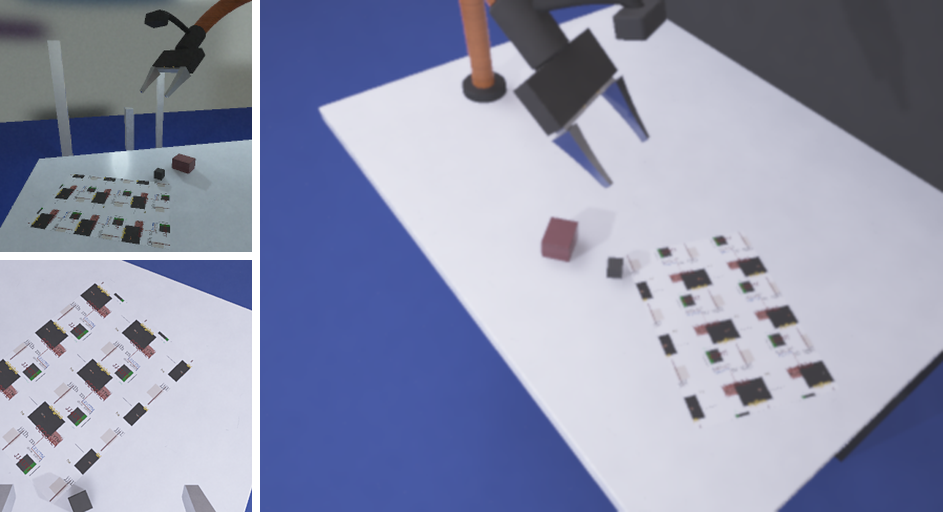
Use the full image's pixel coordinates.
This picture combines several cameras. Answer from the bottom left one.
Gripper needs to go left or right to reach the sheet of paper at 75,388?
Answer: left
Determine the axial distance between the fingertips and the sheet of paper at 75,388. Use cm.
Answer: 27.8
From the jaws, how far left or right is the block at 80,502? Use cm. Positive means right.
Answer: -2.5
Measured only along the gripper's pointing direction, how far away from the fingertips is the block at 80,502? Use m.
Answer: 0.145
